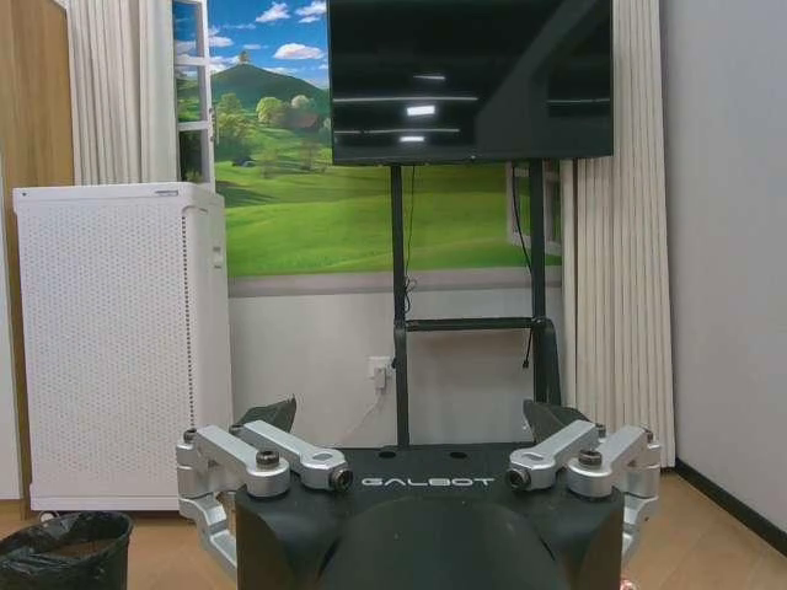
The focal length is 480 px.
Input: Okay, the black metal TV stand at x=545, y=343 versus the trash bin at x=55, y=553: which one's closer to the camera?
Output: The trash bin sits closer.
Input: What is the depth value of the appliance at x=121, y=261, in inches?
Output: I'd say 56.7 inches.
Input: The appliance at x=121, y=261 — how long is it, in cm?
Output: Probably 99.1 centimeters.
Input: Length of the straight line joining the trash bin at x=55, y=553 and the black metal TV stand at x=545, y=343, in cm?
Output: I get 146.0 centimeters.
